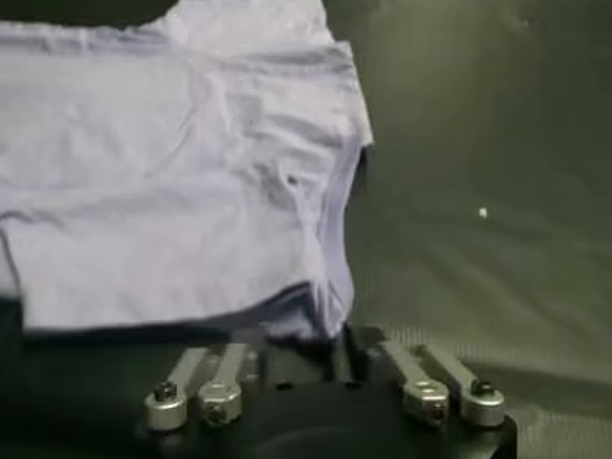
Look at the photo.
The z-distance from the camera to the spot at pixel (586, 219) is 0.320 metres.
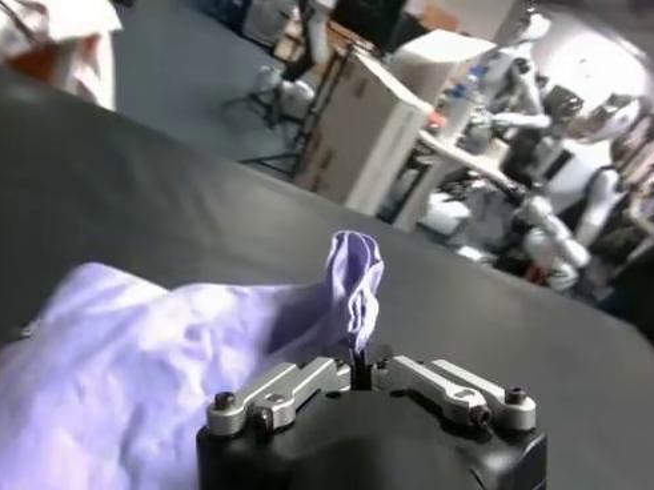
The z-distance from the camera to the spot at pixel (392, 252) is 0.588 metres.
